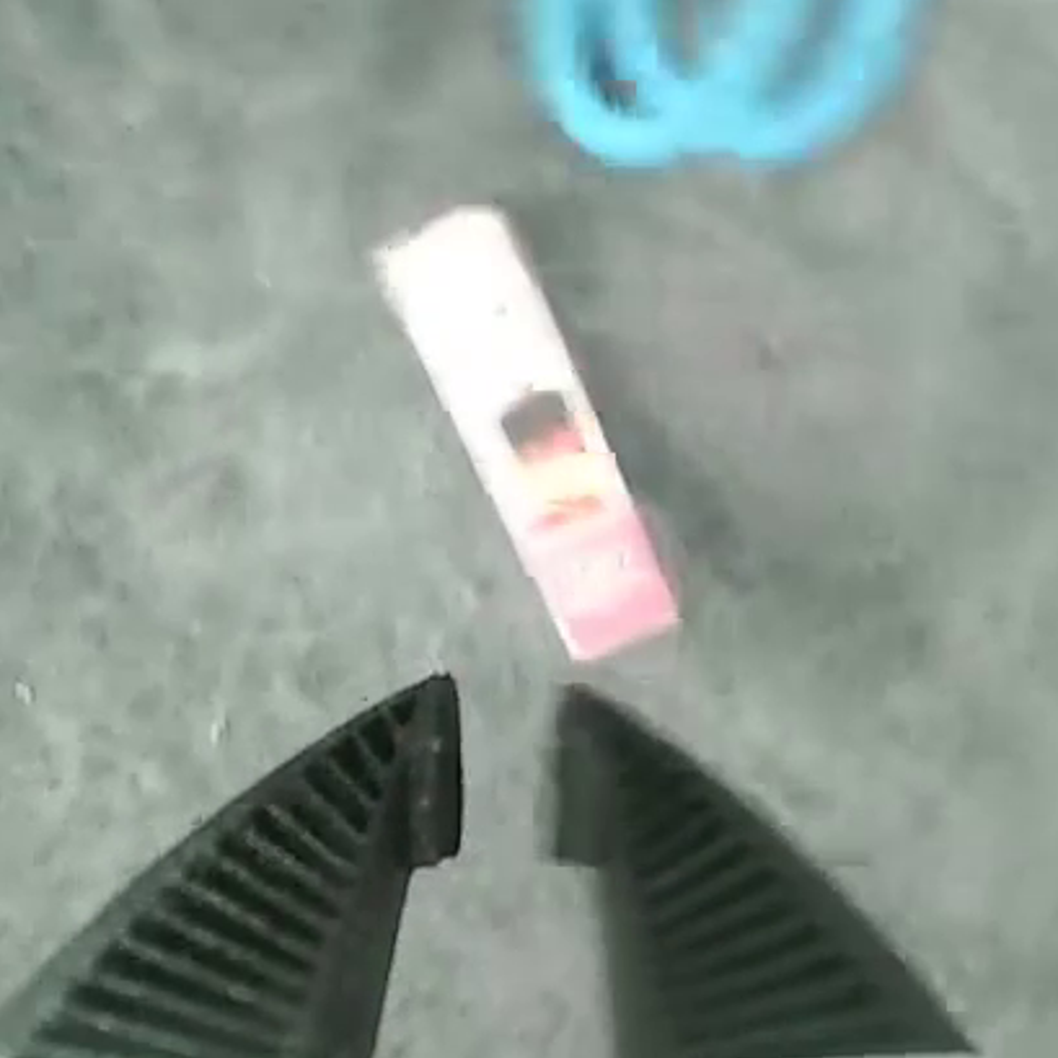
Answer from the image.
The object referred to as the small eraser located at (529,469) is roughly 66 millimetres long.
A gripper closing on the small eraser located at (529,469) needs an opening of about 18 millimetres.
